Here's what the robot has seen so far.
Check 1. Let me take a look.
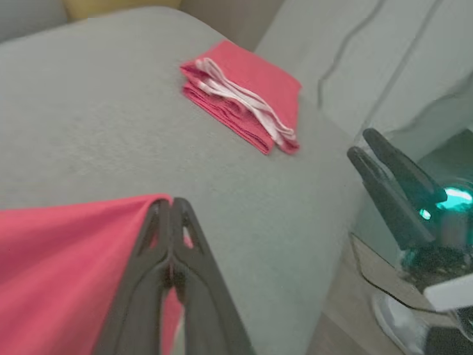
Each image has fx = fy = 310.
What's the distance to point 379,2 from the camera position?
Approx. 89.1 cm.
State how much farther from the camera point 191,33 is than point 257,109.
Approx. 10.6 cm.
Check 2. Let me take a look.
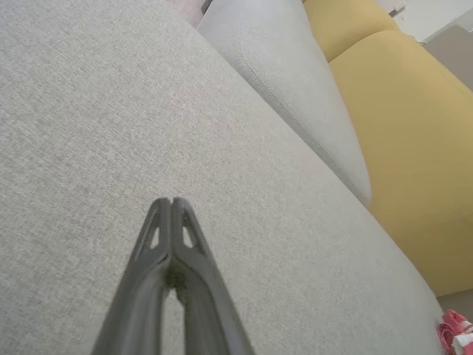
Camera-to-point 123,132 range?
Approx. 19.2 cm.
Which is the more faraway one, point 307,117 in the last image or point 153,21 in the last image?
Point 307,117 in the last image.
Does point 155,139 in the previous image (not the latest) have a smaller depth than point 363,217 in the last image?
Yes.
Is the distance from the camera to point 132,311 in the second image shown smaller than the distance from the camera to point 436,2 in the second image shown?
Yes.
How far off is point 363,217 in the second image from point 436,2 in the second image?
Approx. 209.0 cm.
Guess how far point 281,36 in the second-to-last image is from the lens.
Approx. 103.1 cm.
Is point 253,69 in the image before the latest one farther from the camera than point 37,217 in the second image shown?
Yes.
